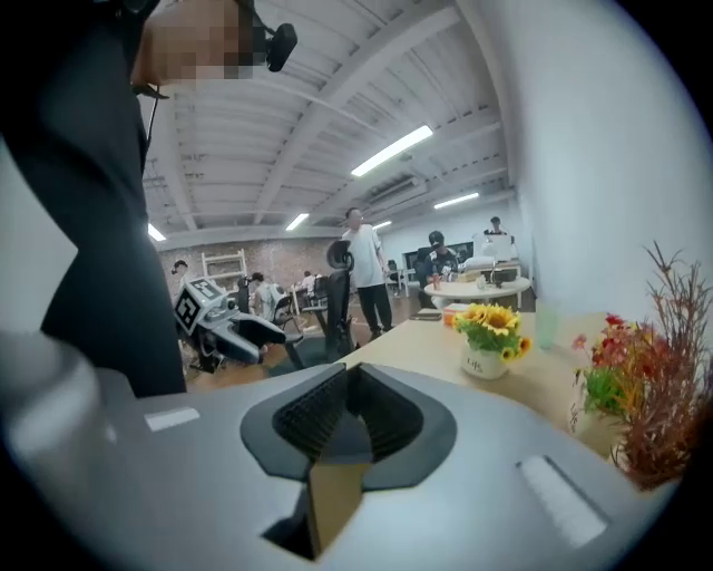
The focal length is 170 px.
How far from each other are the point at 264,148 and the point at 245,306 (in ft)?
7.713

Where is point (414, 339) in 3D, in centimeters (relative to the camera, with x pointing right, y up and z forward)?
(23.8, -23.1, 62.4)

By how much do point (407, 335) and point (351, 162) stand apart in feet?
10.706

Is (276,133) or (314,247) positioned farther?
(314,247)

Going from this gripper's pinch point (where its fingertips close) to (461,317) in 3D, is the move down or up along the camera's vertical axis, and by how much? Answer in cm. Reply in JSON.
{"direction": "down", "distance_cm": 3.9}

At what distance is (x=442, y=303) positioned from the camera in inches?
72.09

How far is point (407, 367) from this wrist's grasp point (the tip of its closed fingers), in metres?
0.434

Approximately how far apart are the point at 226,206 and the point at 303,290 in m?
2.962

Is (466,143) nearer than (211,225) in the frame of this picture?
Yes

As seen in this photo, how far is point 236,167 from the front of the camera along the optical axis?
82.77 inches

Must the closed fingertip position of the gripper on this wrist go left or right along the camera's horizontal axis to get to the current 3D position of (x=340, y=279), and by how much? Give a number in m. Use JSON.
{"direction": "left", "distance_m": 0.081}

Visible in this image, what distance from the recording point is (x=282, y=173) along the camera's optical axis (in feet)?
7.448

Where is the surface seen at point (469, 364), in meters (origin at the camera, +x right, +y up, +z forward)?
(0.286, -0.207, 0.345)

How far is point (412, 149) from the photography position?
90.29 inches

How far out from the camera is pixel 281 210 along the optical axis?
156.75 inches

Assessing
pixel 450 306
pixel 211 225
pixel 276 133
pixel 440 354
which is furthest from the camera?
pixel 211 225

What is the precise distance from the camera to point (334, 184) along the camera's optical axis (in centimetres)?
349.3

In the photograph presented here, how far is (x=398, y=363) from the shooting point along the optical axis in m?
0.490

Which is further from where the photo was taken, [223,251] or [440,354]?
[223,251]

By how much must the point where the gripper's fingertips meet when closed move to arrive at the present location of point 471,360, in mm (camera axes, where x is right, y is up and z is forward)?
(293, -141, 232)

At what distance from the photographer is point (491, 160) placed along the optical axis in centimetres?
262.7

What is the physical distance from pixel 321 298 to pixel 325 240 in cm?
219.4

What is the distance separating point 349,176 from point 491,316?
379.9 cm

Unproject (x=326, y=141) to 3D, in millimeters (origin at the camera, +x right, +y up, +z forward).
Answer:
(-434, 2156, 2099)

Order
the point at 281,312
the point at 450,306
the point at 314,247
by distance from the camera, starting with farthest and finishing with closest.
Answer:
the point at 314,247 > the point at 281,312 > the point at 450,306

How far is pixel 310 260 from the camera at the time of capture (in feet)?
17.608

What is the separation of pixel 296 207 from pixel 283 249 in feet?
4.483
